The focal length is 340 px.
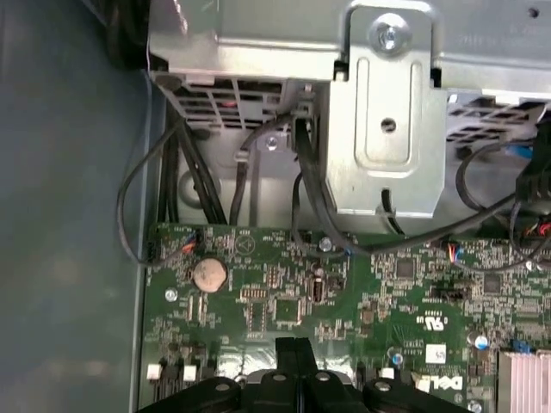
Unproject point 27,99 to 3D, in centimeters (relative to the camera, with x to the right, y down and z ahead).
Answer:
(-6.9, -3.1, 9.5)

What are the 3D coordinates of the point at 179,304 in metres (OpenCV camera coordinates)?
(-0.058, 0.058, 0.211)

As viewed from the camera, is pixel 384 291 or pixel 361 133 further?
pixel 384 291

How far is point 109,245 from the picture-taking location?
0.539 feet

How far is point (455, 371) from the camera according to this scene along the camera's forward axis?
216mm

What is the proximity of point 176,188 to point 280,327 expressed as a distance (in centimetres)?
11.3

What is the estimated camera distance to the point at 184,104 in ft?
0.582

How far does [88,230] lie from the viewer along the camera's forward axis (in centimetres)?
14.1

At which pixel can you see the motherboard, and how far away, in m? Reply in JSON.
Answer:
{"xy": [362, 289], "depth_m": 0.215}

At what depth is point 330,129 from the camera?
13.5 cm

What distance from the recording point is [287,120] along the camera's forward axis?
0.595 ft

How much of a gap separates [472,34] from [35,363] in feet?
0.663

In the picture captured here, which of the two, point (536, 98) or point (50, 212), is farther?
point (536, 98)

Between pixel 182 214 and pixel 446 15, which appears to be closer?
pixel 446 15

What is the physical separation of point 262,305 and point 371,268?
7.3 cm

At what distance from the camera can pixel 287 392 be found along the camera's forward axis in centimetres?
9.6

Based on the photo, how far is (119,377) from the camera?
0.184 m

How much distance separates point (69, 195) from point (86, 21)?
0.067 meters
